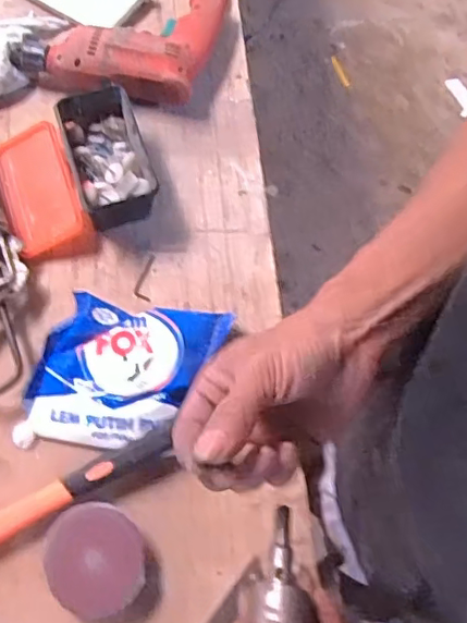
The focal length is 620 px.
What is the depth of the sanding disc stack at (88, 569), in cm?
50.7
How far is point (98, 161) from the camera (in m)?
0.630
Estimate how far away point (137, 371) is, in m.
0.564
